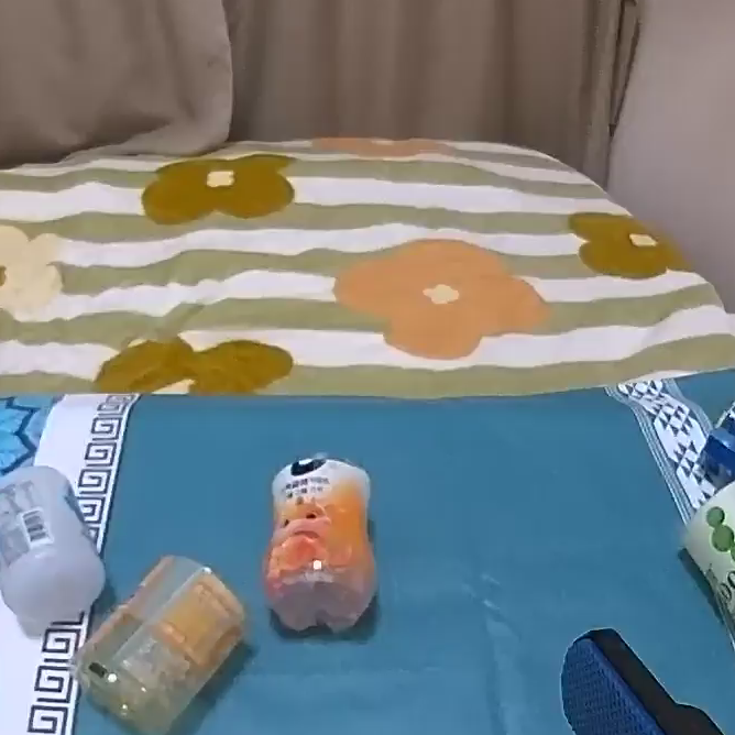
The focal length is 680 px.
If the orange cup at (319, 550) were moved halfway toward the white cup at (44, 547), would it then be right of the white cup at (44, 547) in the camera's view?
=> yes
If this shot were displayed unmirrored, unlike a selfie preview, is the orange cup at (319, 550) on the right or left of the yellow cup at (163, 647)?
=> right
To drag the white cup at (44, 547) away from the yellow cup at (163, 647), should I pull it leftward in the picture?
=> yes
